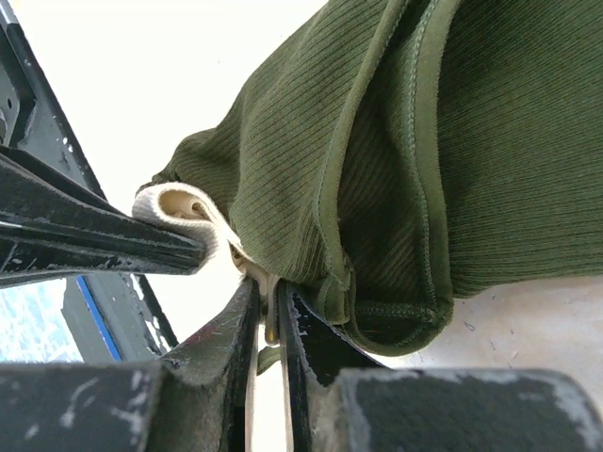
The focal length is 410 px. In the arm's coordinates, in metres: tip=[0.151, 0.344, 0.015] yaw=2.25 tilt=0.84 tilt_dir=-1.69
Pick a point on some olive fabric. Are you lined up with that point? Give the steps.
Olive fabric: at (436, 160)
Going straight down, the gripper lands at: (272, 284)
Gap right in the image ≈ 0.059 m
Gap up in the image ≈ 0.053 m
Image right, in the arm's axes = (cos(yaw), sin(yaw)) = (cos(2.25), sin(2.25)) = (-0.628, 0.778)
Image up, in the arm's axes = (-sin(yaw), cos(yaw)) = (-0.778, -0.628)
Move = gap right * image right + gap up * image up = 0.059 * (-0.628, 0.778) + 0.053 * (-0.778, -0.628) = (-0.078, 0.013) m
New position = tip + move = (0.151, 0.344) + (-0.078, 0.013) = (0.073, 0.357) m
Length of the move = sqrt((-0.078)^2 + 0.013^2) = 0.079 m
Lined up (within 0.02 m)? 0.079 >= 0.02, so no
